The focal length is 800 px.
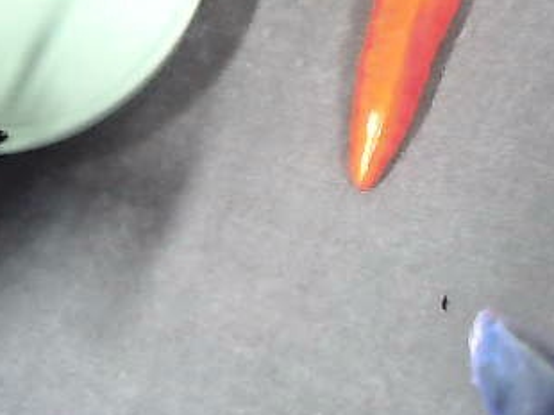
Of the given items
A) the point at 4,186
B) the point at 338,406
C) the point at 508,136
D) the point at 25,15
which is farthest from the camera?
the point at 25,15

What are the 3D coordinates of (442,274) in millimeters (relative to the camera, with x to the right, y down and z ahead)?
(68, 28, 342)

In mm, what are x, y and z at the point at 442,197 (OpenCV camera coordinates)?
(70, -4, 352)

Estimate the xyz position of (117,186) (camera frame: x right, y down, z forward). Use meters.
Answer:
(-0.077, -0.010, 0.380)

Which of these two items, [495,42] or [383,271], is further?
[495,42]

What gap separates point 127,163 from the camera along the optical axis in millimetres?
383

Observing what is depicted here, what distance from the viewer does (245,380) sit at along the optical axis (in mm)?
342

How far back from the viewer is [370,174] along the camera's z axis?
35.0 centimetres

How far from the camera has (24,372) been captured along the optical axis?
36.0cm

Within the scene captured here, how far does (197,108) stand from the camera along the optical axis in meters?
0.386

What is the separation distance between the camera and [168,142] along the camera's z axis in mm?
383

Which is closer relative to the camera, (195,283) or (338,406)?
(338,406)

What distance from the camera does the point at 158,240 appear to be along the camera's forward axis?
36.8 centimetres

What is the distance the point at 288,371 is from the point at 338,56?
0.147 metres

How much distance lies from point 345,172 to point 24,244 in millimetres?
157

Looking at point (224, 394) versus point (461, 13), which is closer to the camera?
point (224, 394)

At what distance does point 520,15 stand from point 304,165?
11.7 centimetres

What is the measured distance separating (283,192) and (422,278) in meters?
0.071

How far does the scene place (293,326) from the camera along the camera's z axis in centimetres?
34.6

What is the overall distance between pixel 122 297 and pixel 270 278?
2.71 inches

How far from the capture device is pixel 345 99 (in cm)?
37.4

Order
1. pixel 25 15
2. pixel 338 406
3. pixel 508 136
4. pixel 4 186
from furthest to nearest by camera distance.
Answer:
pixel 25 15 → pixel 4 186 → pixel 508 136 → pixel 338 406

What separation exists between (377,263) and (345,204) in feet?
0.098
